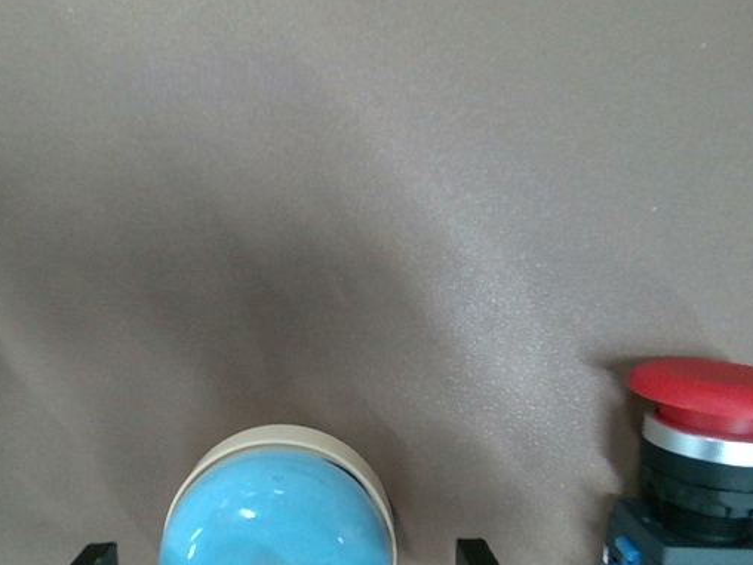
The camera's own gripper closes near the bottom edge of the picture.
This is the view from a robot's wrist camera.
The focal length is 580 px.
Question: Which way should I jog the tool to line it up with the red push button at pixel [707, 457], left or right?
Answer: Right

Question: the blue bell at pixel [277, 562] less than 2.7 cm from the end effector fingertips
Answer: Nope

